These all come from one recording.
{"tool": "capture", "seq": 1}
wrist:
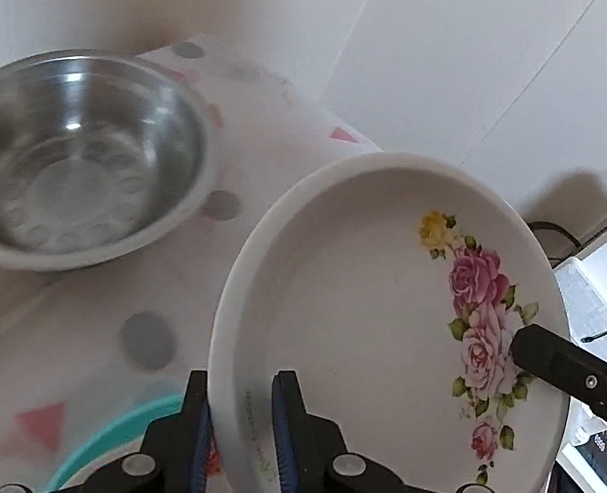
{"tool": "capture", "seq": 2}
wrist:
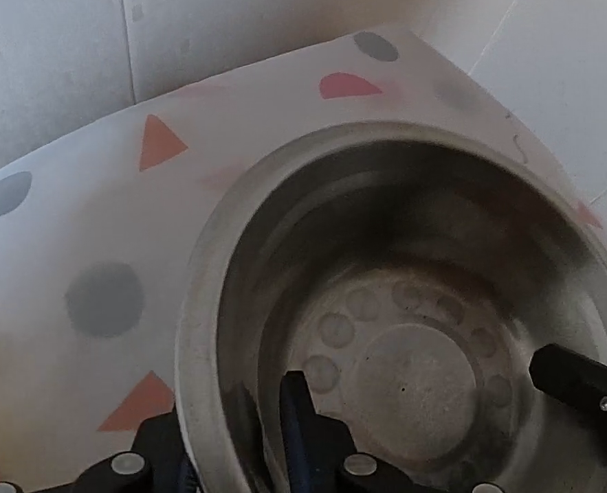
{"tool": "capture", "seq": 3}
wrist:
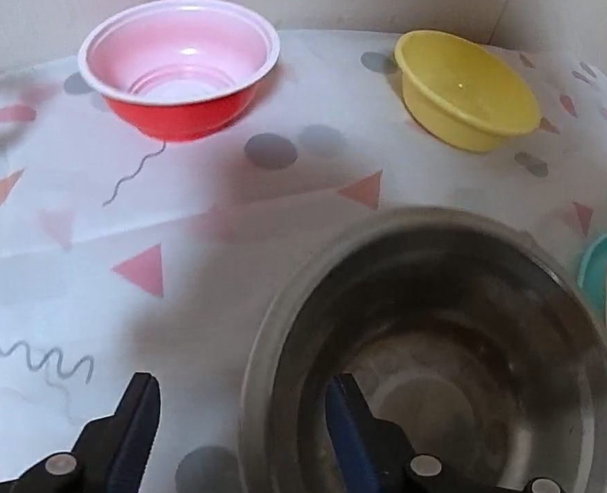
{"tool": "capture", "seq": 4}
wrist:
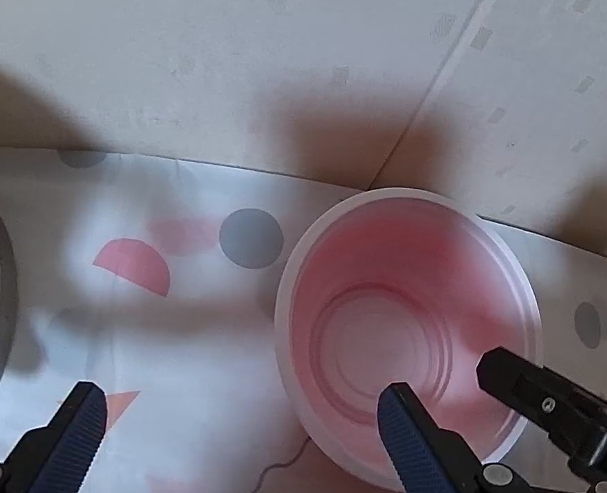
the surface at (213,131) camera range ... 20.2 cm
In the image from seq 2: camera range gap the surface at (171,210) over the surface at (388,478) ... 10.0 cm
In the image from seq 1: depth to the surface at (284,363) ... 14.0 cm
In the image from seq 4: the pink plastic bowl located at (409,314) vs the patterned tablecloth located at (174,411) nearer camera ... the patterned tablecloth
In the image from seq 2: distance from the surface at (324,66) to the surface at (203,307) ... 19.0 cm
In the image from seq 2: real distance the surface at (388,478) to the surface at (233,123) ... 17.5 cm
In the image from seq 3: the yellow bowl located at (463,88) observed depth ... 33.7 cm
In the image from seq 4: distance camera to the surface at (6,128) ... 18.2 cm
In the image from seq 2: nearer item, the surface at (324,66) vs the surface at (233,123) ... the surface at (233,123)
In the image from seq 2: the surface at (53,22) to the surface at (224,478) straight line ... 19.5 cm
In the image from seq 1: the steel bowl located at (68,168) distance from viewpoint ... 25.8 cm
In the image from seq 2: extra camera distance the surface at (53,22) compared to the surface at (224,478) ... 7.4 cm
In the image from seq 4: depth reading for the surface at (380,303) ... 21.3 cm
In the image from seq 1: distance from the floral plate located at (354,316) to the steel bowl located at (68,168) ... 22.3 cm
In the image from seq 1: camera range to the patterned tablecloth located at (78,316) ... 21.2 cm
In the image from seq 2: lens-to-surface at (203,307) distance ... 9.7 cm
